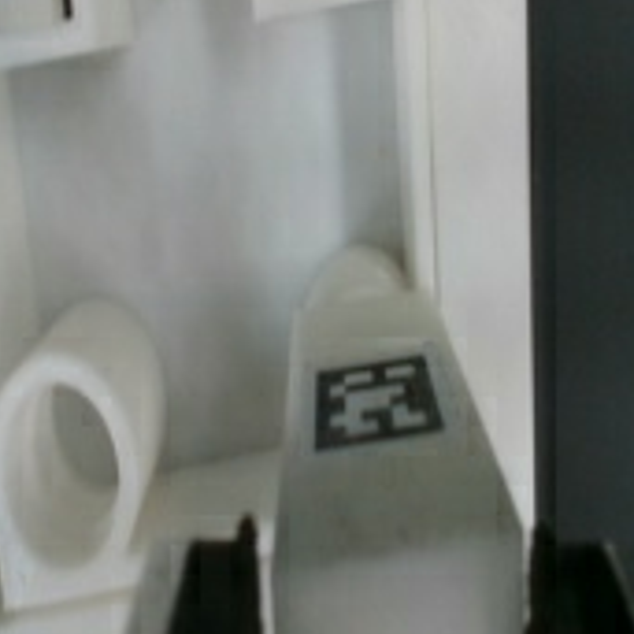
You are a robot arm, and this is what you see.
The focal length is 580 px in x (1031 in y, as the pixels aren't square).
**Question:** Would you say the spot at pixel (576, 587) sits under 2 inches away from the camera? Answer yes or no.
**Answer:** No

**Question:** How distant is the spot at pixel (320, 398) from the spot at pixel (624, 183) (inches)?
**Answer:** 4.3 inches

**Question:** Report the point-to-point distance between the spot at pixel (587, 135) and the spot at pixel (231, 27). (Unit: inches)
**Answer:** 3.8 inches

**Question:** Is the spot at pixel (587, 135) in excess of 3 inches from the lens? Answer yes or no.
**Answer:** Yes

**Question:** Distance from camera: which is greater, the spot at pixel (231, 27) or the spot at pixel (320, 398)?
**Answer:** The spot at pixel (231, 27)

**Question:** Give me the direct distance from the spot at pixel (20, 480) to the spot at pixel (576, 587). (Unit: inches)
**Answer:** 5.0 inches

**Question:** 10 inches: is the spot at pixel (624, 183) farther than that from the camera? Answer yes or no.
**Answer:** No

